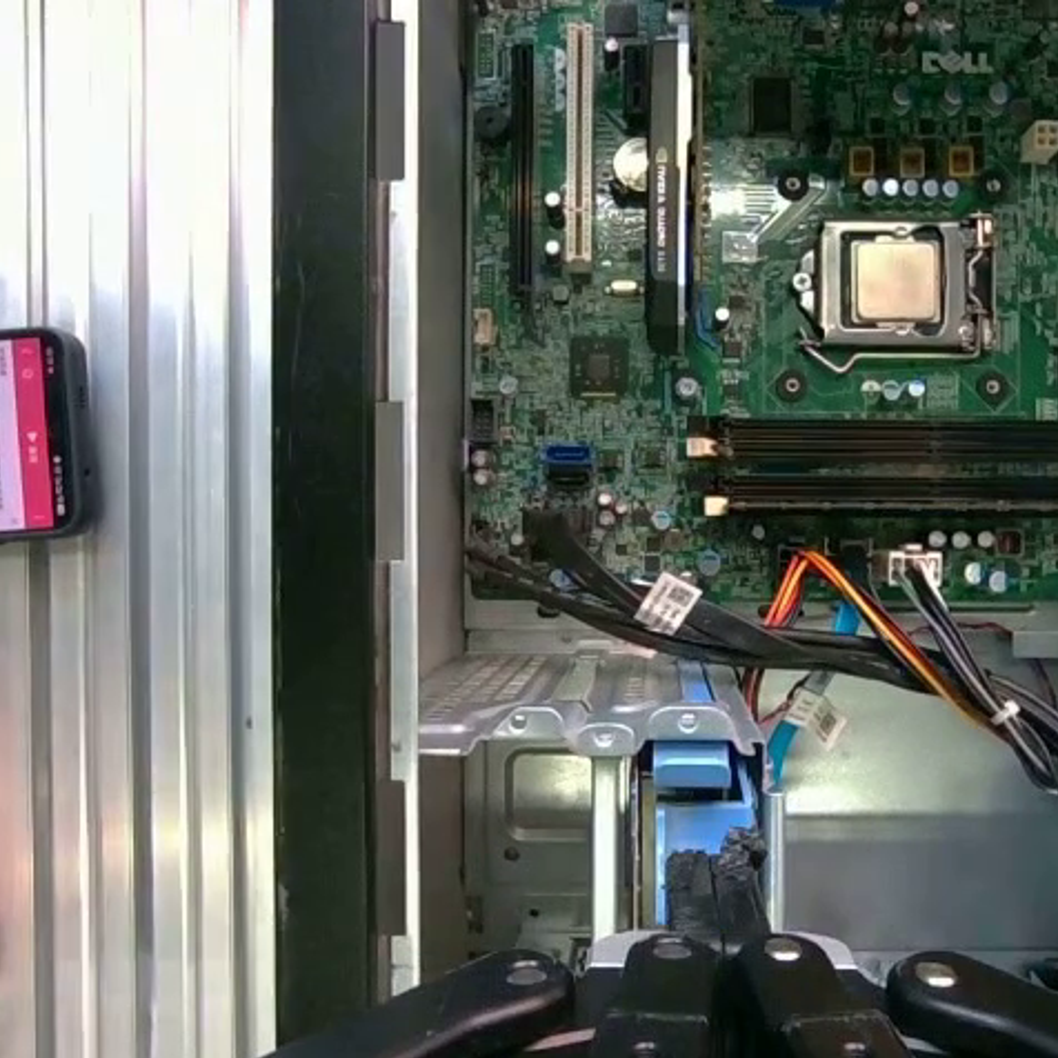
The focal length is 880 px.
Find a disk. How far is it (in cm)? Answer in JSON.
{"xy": [690, 825], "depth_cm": 18.7}
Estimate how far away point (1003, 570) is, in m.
0.33
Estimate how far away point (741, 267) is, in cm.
32.5
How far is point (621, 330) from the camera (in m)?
0.33
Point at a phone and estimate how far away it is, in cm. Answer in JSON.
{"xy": [12, 432], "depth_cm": 32.8}
